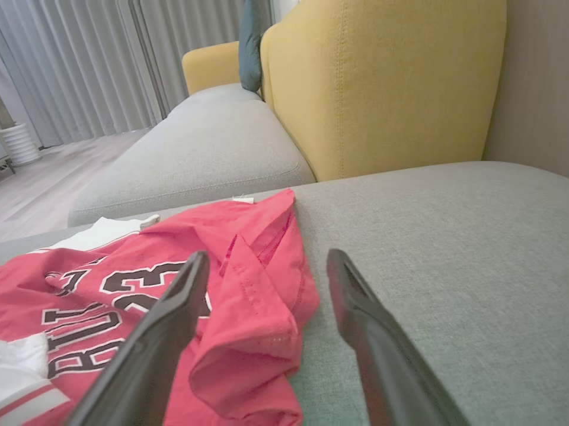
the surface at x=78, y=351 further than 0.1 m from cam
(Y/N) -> Y
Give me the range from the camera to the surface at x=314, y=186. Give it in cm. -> around 43.3 cm
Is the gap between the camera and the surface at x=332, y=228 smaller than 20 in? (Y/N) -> Y
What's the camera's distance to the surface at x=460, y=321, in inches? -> around 7.7 in
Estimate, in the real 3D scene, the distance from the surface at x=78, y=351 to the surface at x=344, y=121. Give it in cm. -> around 49.9 cm
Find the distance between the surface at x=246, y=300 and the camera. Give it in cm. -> around 16.7 cm
